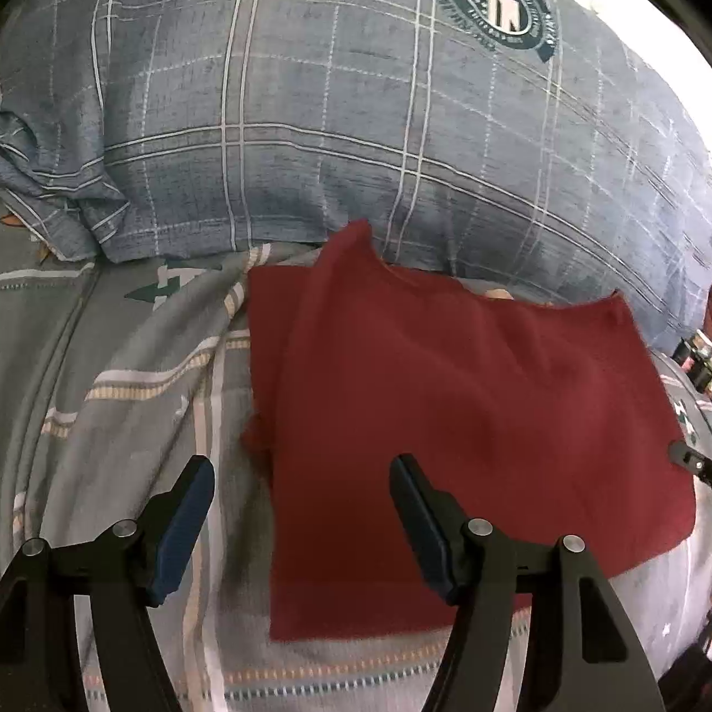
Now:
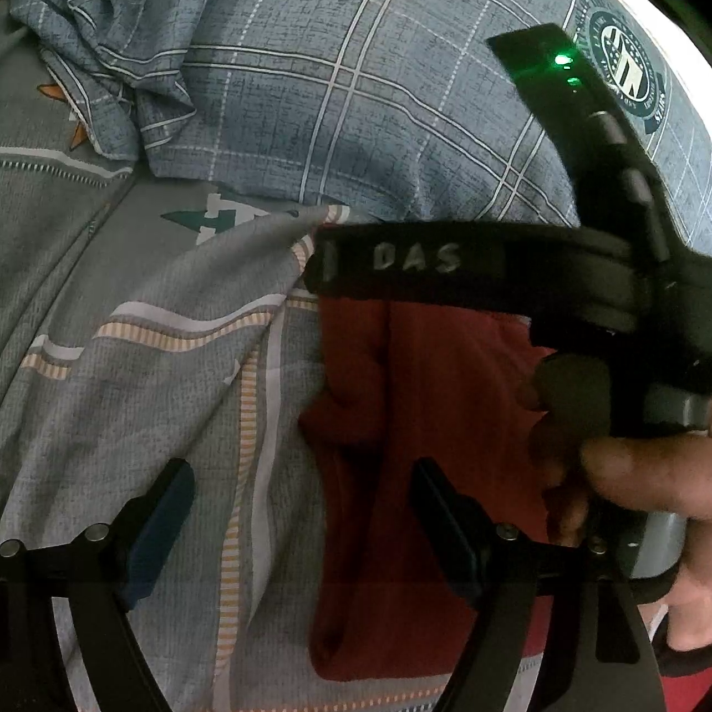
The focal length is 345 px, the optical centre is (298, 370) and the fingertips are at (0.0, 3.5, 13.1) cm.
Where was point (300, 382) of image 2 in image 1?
[238, 404]
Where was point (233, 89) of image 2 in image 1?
[150, 174]
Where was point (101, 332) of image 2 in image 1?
[87, 397]
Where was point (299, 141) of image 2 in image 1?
[217, 200]
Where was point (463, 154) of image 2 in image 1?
[357, 161]
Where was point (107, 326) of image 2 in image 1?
[90, 391]
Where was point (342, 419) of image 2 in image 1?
[275, 427]
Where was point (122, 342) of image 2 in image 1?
[103, 401]
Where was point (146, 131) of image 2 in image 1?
[95, 230]
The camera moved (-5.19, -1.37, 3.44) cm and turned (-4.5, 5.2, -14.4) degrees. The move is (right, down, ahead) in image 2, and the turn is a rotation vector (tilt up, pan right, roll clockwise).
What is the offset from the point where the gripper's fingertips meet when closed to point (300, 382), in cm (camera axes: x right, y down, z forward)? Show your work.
In image 1: (238, 404)
Lens distortion: small
Without the rotation = (238, 404) rotated by (4.5, -5.2, 14.4) degrees = (202, 357)
Parallax in x = 202 − 300 = -98 px
Pixels from centre = 202 − 298 = -96 px
Depth = (focal length × move right − pixels from centre × move ahead) ÷ parallax = (345 × (-5.19) − (-96) × 3.44) ÷ (-98) = (-1790.55 − (-330.24)) ÷ (-98) = -1460.31 ÷ (-98) = 14.9 cm
Right of the camera = (x − centre x) × depth ÷ focal length = (300 − 298) × 14.9 ÷ 345 = 0.1 cm
Down from the camera = (y − centre y) × depth ÷ focal length = (382 − 370) × 14.9 ÷ 345 = 0.5 cm
Offset = (right, down, depth) − fingertips = (0.1, 0.5, 14.9) − (0.0, 3.5, 13.1) = (0.1, -3.0, 1.8) cm
Would the fingertips close on that exact spot? no
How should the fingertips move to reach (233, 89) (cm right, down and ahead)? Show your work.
In image 1: (150, 174)
Lens distortion: too large to triangulate
Depth ≈ 18.0 cm
Right of the camera ≈ -4.6 cm
Down from the camera ≈ -19.9 cm
Offset = (right, down, depth) − fingertips = (-4.6, -19.9, 18.0) − (0.0, 3.5, 13.1) = (-4.6, -23.4, 4.9) cm
Would the fingertips close on that exact spot? no
